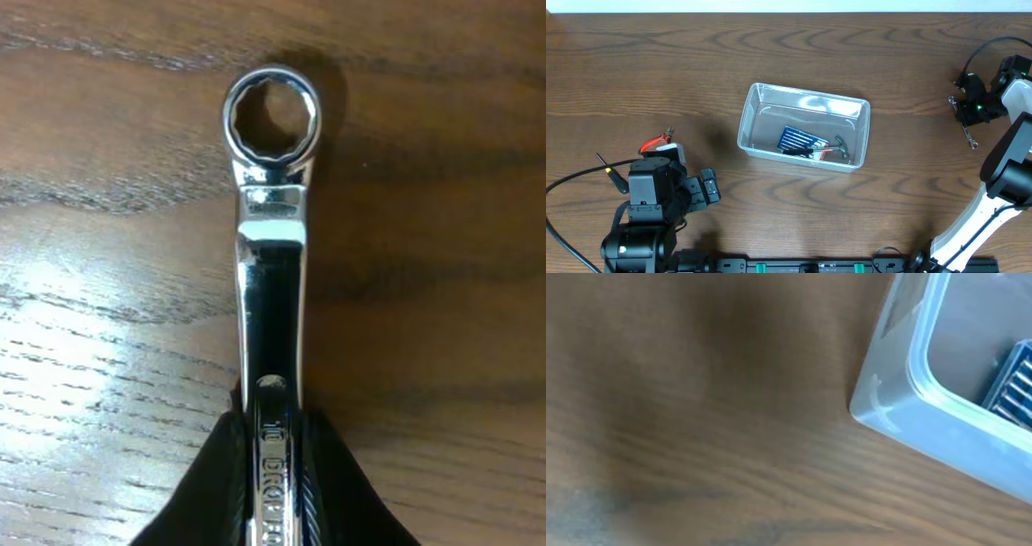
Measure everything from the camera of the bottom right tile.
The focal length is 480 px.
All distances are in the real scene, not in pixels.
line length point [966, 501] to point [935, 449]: 1.9 in.
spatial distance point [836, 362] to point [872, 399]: 1.9 in.
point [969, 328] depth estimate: 13.8 in.
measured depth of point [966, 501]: 12.6 in.
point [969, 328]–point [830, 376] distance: 4.2 in.
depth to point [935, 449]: 11.9 in.
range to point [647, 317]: 11.2 in.
